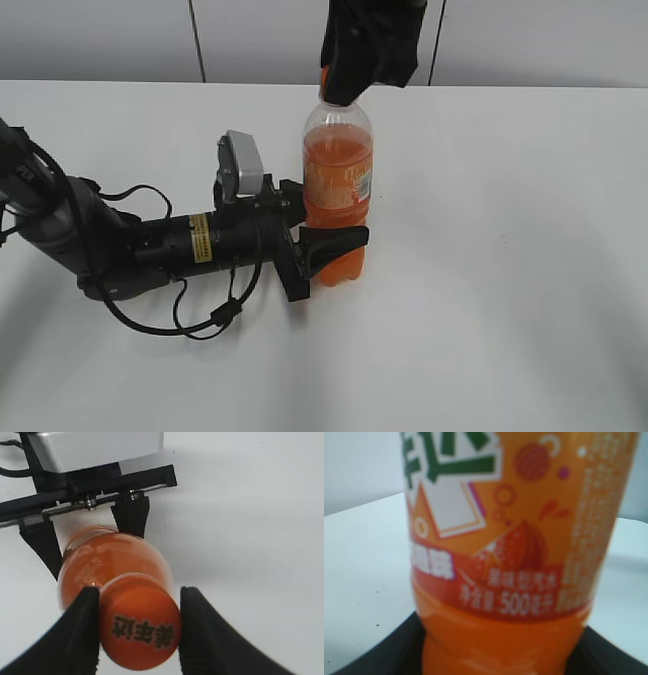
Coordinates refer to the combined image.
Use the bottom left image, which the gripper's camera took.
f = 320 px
1. Tell me the distance from the camera to pixel (113, 477). No need to be exact.
about 0.23 meters
2. Tell me the distance from the camera to the cap at pixel (139, 629). No need to be exact.
about 0.11 meters
3. Tell me the distance from the camera to pixel (56, 567). No need to be exact.
about 0.24 meters
4. Tell me the distance from the camera to pixel (185, 469). No need to be exact.
about 0.34 meters
5. Tell me the distance from the camera to pixel (138, 448). No need to be exact.
about 0.18 meters
6. Tell me the distance from the camera to pixel (276, 467). No need to be exact.
about 0.37 meters
